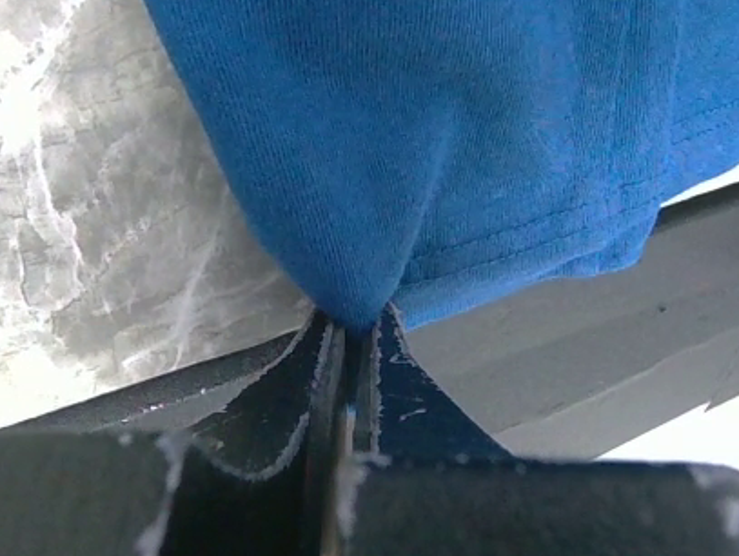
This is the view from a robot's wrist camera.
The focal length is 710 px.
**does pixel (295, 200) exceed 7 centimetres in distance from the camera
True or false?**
True.

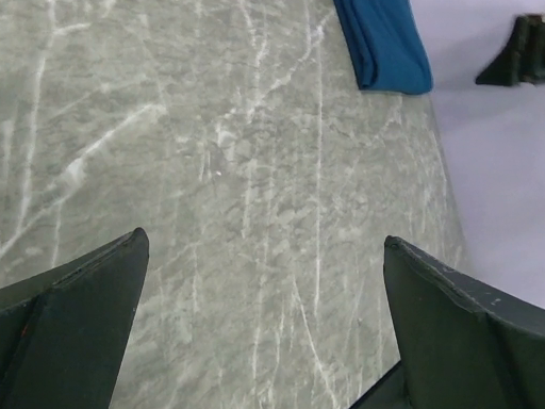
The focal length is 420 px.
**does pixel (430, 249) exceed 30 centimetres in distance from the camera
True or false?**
True.

